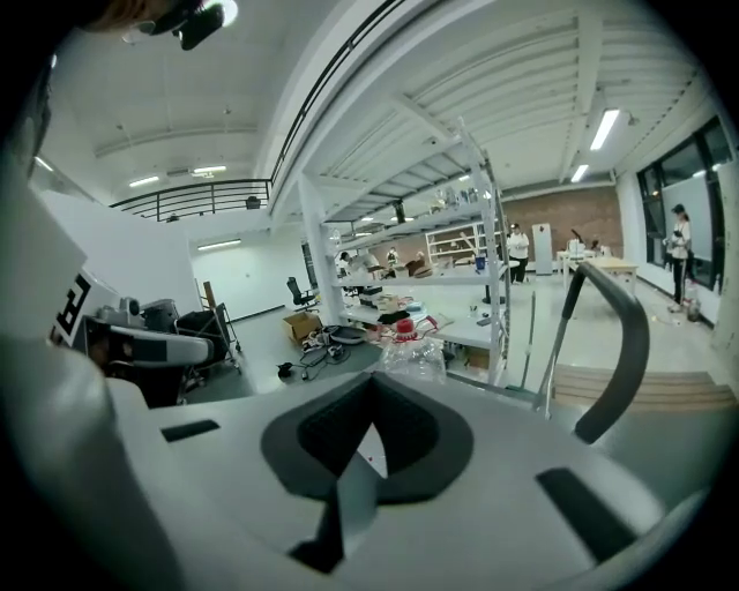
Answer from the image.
[request] how far the jug @ (x=411, y=350) from the spot at (x=240, y=263)
Round it.
[reply] 5.9 metres
[request] How far is the jug @ (x=411, y=350) from where the picture was taken? Round it.
[reply] 0.6 metres
[request] Which is closer to where the photo was taken from, the spot at (x=260, y=328) or the spot at (x=240, y=263)?
[reply] the spot at (x=260, y=328)
[request] Work out whether the spot at (x=275, y=301) or the spot at (x=304, y=379) is the more distant one.
[reply] the spot at (x=275, y=301)
[request] How far does the camera sit from the spot at (x=258, y=193)? Round it.
[reply] 4.0 metres
[request] Depth comparison between the spot at (x=249, y=267) and the spot at (x=377, y=194): which is farther?
[reply] the spot at (x=249, y=267)
